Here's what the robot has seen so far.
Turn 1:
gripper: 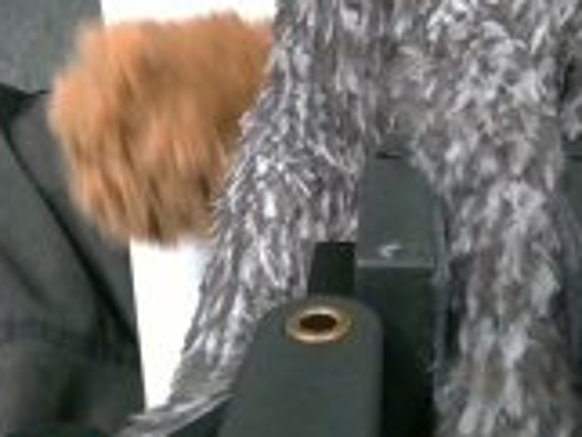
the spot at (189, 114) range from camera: 14.6 centimeters
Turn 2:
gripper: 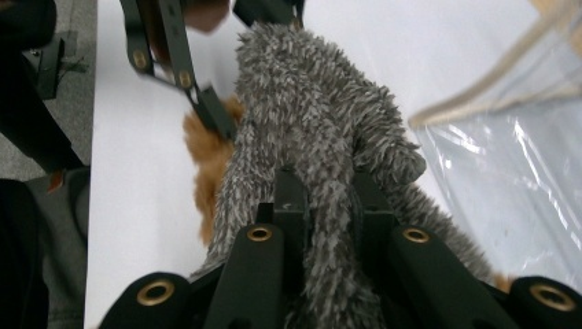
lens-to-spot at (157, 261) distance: 22.2 centimeters
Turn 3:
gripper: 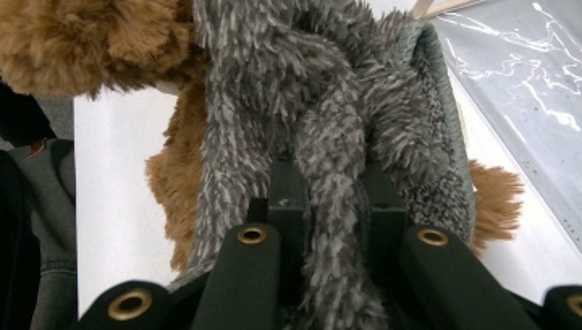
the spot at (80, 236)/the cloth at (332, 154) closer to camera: the cloth at (332, 154)
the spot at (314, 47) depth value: 9.9 centimeters
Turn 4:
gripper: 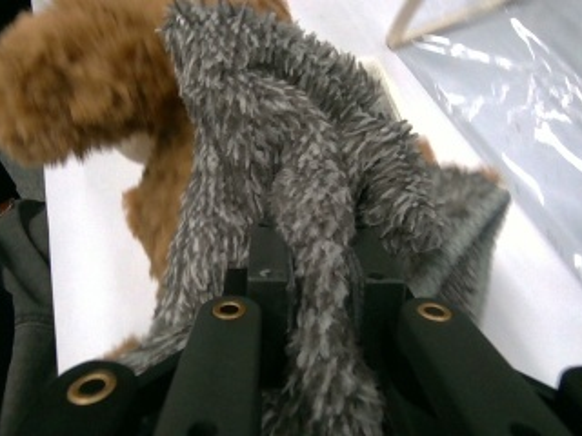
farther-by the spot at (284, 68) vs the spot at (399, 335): 5.3 centimeters
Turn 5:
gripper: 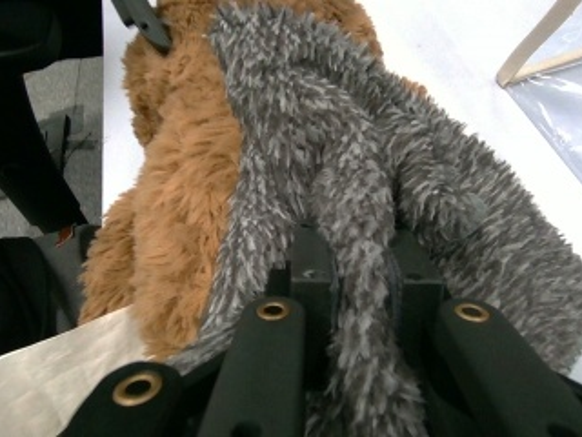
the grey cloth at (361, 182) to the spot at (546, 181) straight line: 18.8 centimeters
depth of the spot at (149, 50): 18.4 centimeters
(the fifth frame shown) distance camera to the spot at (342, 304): 8.3 centimeters
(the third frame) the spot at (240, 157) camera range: 10.1 centimeters
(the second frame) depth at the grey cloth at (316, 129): 9.6 centimeters
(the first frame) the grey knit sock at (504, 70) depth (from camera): 9.1 centimeters
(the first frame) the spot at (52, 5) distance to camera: 123.3 centimeters
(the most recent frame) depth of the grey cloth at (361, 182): 9.6 centimeters
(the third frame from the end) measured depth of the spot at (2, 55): 10.9 centimeters
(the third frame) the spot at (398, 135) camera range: 10.3 centimeters
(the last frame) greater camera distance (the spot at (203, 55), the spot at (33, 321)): the spot at (33, 321)
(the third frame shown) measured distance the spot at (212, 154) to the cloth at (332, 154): 3.8 centimeters
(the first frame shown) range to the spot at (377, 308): 7.5 centimeters
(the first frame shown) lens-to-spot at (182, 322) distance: 22.4 centimeters
